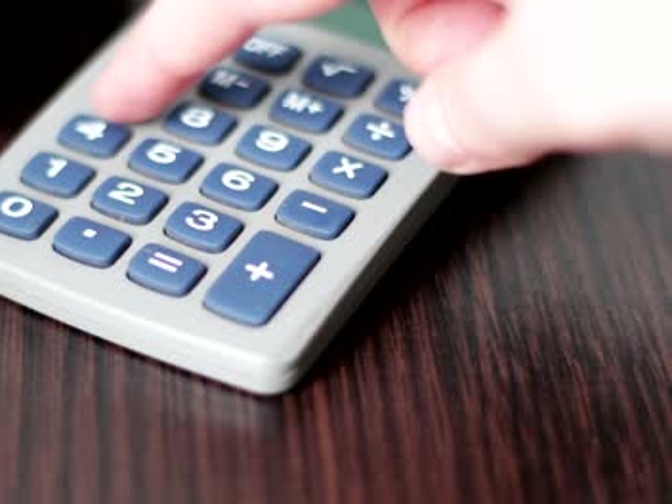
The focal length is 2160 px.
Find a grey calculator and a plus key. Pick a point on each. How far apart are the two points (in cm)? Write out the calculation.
Grey calculator: at (210, 209), depth ≈ 36.0 cm
Plus key: at (260, 279), depth ≈ 34.5 cm
Gap in the image plane ≈ 1.4 cm
Depth gap = 36.0 − 34.5 = 1.5 cm
Total distance = √(gap in the image plane² + depth gap²) = √(1.4² + 1.5²) = 2.1 cm
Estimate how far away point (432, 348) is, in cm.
34.9
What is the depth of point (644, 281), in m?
0.36
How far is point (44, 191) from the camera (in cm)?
36.9
